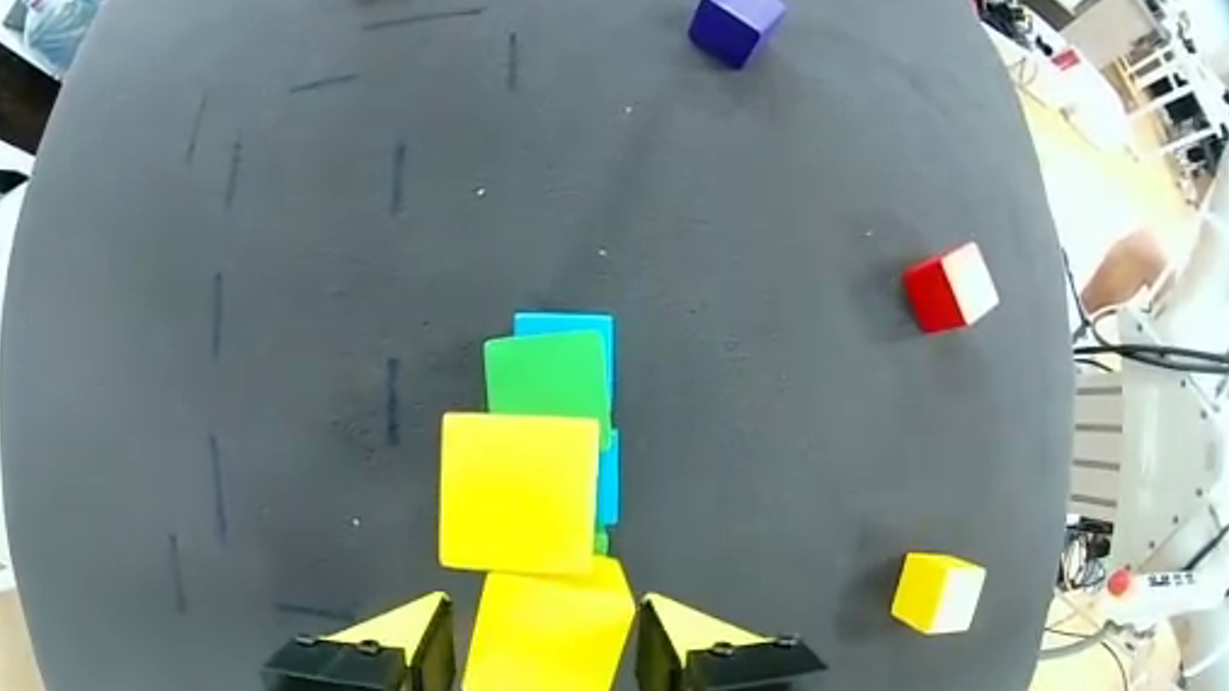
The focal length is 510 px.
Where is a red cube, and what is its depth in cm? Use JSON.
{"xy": [949, 289], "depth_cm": 15.6}
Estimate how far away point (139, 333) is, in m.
0.19
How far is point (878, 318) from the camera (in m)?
0.18
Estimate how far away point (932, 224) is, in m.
0.18
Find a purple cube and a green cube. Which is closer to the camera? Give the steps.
Purple cube: at (740, 10), depth ≈ 15.4 cm
Green cube: at (551, 374), depth ≈ 12.5 cm
Comparison: 12.5 < 15.4
Closer to the camera: green cube
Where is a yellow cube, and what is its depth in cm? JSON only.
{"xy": [939, 585], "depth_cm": 15.5}
